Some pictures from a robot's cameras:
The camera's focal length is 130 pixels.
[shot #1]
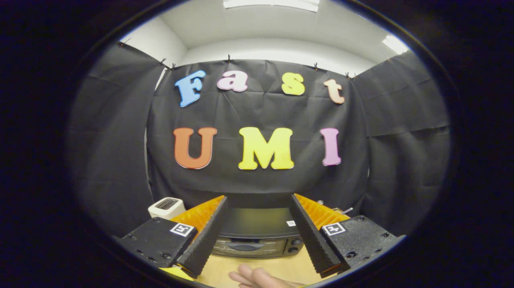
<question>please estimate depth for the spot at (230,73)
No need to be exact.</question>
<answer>852 millimeters</answer>
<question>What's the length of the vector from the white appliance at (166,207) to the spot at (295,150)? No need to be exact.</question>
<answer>805 millimeters</answer>
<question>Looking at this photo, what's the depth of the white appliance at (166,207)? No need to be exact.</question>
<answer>420 millimeters</answer>
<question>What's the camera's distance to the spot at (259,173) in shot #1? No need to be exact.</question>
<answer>751 millimeters</answer>
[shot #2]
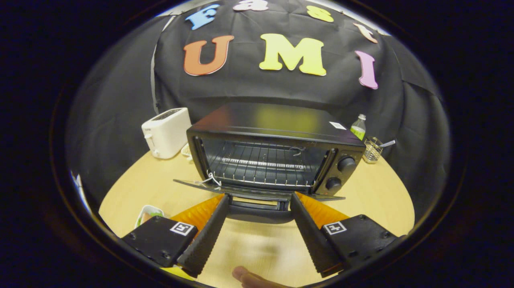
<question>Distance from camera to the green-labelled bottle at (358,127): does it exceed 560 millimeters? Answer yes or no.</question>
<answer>no</answer>
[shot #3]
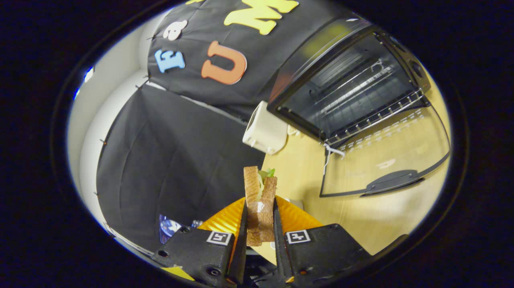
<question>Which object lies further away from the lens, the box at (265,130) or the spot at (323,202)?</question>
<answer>the box at (265,130)</answer>
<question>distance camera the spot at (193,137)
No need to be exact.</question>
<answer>780 millimeters</answer>
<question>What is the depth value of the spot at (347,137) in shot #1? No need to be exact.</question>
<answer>864 millimeters</answer>
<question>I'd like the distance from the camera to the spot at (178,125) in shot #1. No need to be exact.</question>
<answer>748 millimeters</answer>
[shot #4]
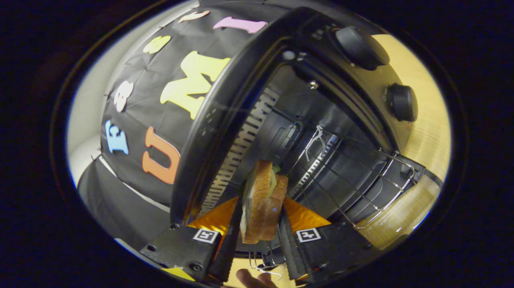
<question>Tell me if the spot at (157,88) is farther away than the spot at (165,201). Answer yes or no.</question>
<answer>no</answer>
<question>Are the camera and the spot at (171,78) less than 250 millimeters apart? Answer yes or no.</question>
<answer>no</answer>
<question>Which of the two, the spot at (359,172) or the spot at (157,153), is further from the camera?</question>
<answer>the spot at (157,153)</answer>
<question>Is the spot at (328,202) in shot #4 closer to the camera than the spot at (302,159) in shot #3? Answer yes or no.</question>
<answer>yes</answer>
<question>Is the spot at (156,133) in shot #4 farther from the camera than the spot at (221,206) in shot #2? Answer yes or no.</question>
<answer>yes</answer>
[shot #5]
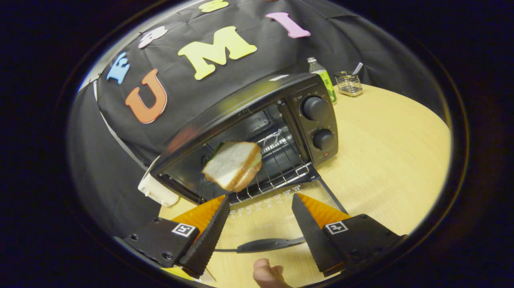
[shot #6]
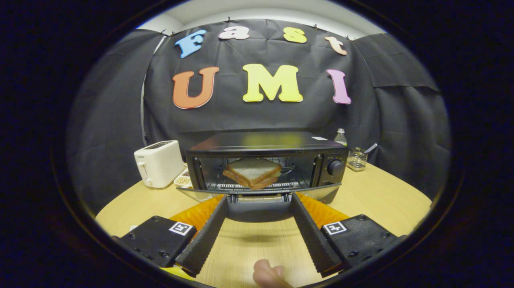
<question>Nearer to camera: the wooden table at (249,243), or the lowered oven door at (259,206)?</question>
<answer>the lowered oven door</answer>
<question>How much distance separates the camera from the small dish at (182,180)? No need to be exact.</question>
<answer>395 millimeters</answer>
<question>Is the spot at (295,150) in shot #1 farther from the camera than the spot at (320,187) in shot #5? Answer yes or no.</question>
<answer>yes</answer>
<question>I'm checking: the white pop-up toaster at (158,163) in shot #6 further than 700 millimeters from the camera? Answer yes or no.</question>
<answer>no</answer>
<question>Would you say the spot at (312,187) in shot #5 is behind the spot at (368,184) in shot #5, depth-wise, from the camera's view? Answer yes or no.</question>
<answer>yes</answer>
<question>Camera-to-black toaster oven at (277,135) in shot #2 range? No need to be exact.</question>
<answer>193 millimeters</answer>
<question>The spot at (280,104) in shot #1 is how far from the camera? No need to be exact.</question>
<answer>862 millimeters</answer>
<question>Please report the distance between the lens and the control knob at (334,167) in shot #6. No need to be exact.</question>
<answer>216 millimeters</answer>
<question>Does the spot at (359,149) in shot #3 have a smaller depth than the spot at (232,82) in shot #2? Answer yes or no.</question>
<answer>yes</answer>
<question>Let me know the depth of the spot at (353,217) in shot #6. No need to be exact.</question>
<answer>66 millimeters</answer>
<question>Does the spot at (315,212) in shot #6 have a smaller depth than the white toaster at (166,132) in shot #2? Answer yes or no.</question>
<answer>yes</answer>
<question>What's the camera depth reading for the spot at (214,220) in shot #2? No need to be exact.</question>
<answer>89 millimeters</answer>
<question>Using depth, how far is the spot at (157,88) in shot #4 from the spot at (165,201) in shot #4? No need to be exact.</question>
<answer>741 millimeters</answer>
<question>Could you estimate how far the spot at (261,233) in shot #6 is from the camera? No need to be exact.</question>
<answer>213 millimeters</answer>
